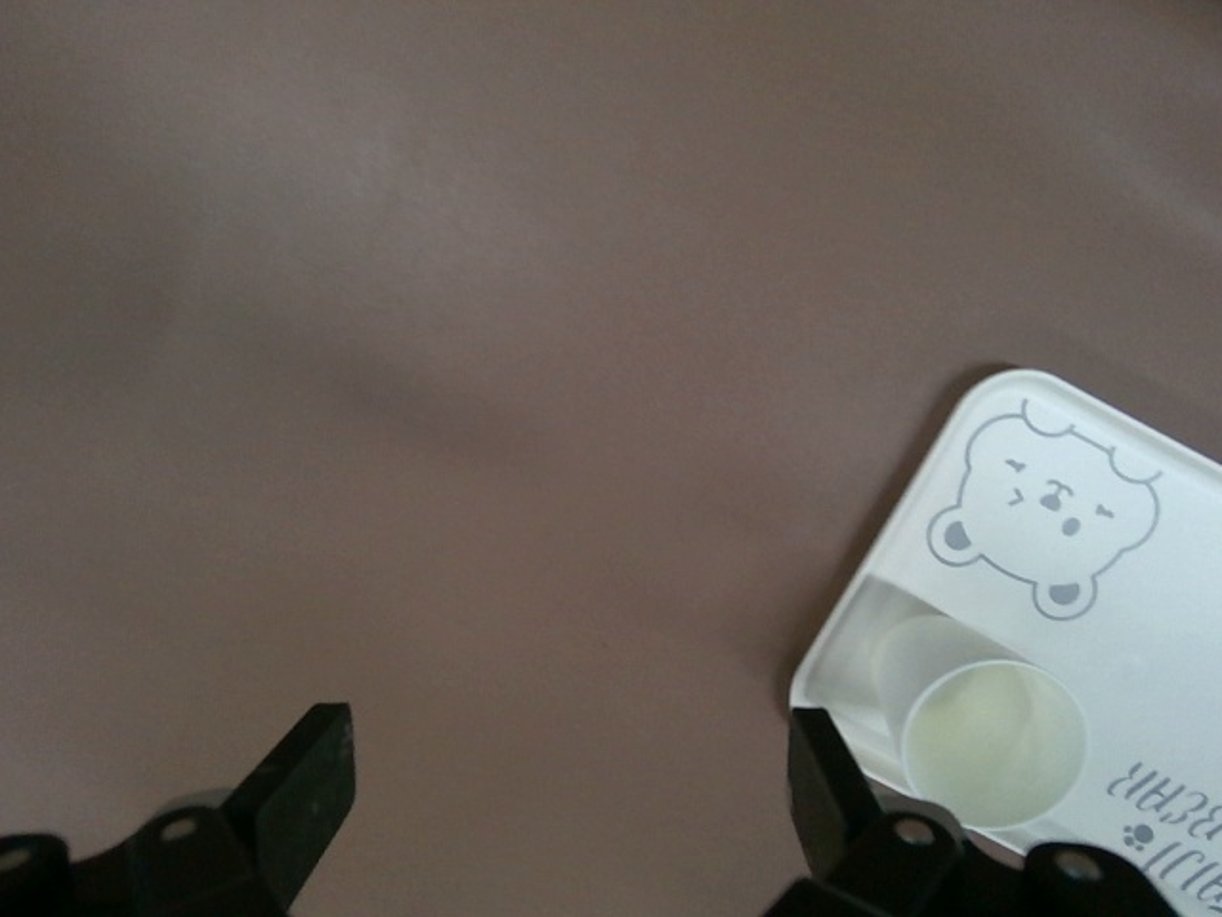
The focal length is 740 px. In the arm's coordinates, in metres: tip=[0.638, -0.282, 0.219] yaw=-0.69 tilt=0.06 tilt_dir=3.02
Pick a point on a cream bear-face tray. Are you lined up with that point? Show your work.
Cream bear-face tray: at (1054, 526)
Spot straight below the gripper: (620, 533)
Error right in the picture ≈ 0.218 m
Error up in the picture ≈ 0.003 m
Picture right, in the arm's axes = (cos(yaw), sin(yaw)) = (cos(-0.69), sin(-0.69)) = (0.771, -0.637)
Picture up, in the arm's axes = (-sin(yaw), cos(yaw)) = (0.637, 0.771)
Move = error right × picture right + error up × picture up = 0.218 × (0.771, -0.637) + 0.003 × (0.637, 0.771) = (0.170, -0.137) m
New position = tip + move = (0.638, -0.282) + (0.170, -0.137) = (0.808, -0.419) m
Length of the move = √(0.170² + (-0.137)²) = 0.218 m
Lined up (within 0.02 m)? 0.218 ≥ 0.02, so no
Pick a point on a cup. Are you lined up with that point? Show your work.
Cup: at (1016, 726)
Spot straight below the gripper: (620, 533)
Error right in the picture ≈ 0.186 m
Error up in the picture ≈ -0.085 m
Picture right, in the arm's axes = (cos(yaw), sin(yaw)) = (cos(-0.69), sin(-0.69)) = (0.771, -0.637)
Picture up, in the arm's axes = (-sin(yaw), cos(yaw)) = (0.637, 0.771)
Move = error right × picture right + error up × picture up = 0.186 × (0.771, -0.637) + (-0.085) × (0.637, 0.771) = (0.089, -0.184) m
New position = tip + move = (0.638, -0.282) + (0.089, -0.184) = (0.727, -0.466) m
Length of the move = √(0.089² + (-0.184)²) = 0.204 m
Lined up (within 0.02 m)? 0.204 ≥ 0.02, so no
